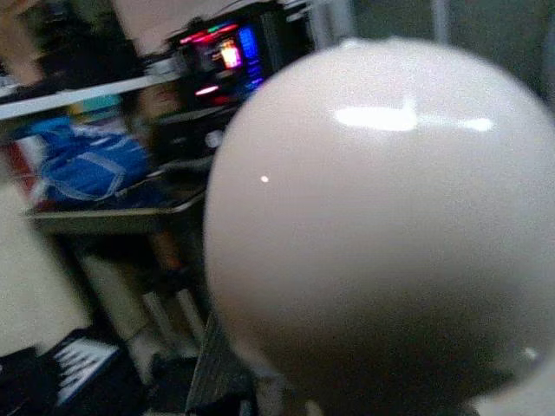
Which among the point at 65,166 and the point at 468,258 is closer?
the point at 468,258

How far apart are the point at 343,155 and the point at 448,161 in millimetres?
19

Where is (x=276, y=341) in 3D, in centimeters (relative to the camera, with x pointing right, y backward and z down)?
(-0.1, -7.5, 2.8)

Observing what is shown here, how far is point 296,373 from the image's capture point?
75 mm

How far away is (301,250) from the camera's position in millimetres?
65

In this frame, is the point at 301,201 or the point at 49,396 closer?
the point at 301,201

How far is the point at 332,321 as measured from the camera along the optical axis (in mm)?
66

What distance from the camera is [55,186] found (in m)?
0.937

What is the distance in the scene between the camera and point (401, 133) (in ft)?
0.212

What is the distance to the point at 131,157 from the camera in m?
1.025

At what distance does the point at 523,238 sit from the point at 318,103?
0.045 meters

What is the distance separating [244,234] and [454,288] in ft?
0.132

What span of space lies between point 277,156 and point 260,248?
18 mm

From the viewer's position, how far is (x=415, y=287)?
6.1 centimetres

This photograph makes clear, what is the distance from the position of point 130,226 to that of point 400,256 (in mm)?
876

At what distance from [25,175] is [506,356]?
4.147 feet

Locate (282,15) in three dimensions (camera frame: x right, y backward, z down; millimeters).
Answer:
(10, -1071, -583)

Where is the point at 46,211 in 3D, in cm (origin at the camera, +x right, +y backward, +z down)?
(-65.9, -100.3, 1.2)

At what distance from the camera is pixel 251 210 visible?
0.234 ft

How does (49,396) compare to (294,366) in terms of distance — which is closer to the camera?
(294,366)

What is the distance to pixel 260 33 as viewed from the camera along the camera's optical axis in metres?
1.031
